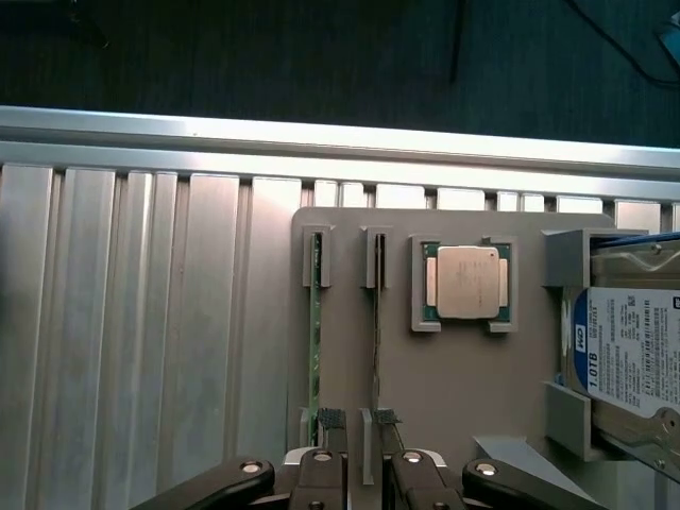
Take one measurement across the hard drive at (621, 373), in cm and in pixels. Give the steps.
True size: about 10.4 cm
Edge pixels: (621, 239), (621, 448)
Size in pixels = 448 - 239 = 209 px
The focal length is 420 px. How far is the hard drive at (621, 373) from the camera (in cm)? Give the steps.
Depth = focal length * true size / size in pixels = 420 * 10.4 / 209 = 20.9 cm
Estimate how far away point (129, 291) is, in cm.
26.4
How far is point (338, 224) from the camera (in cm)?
26.3
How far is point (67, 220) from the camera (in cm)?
26.4
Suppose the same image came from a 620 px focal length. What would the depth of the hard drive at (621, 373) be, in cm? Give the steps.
Depth = focal length * true size / size in pixels = 620 * 10.4 / 209 = 30.9 cm
